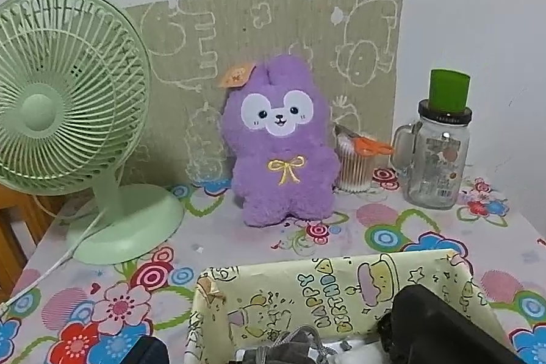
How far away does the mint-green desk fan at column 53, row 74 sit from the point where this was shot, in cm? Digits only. 24.5
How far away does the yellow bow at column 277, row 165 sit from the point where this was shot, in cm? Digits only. 44.5
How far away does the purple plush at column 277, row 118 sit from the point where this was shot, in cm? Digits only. 44.4
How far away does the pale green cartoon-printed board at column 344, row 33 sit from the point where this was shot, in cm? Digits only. 48.0
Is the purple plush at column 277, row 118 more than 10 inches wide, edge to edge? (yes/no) No.
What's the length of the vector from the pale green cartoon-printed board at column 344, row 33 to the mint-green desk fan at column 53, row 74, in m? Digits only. 0.388
